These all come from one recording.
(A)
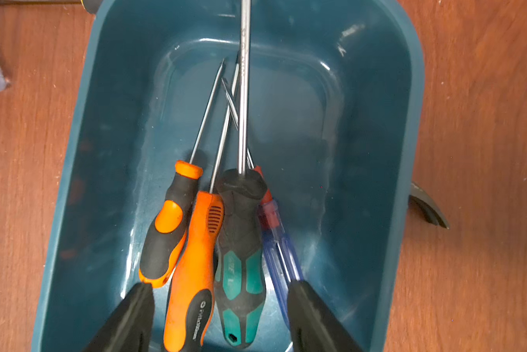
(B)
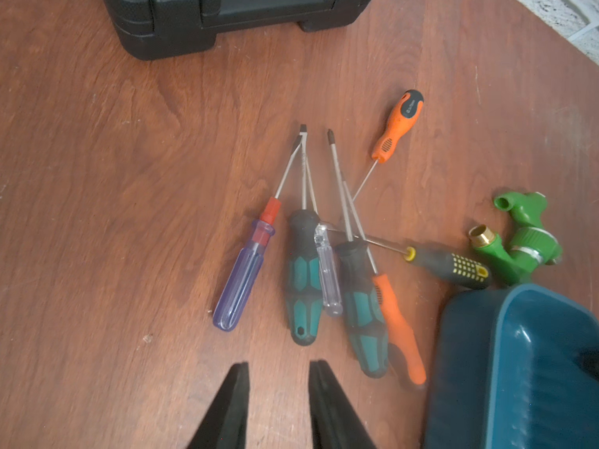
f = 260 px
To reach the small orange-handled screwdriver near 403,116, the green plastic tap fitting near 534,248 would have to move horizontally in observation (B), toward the left.
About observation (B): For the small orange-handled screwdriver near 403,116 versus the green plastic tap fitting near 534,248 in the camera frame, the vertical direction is up.
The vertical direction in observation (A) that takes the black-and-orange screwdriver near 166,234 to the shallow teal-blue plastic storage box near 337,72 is up.
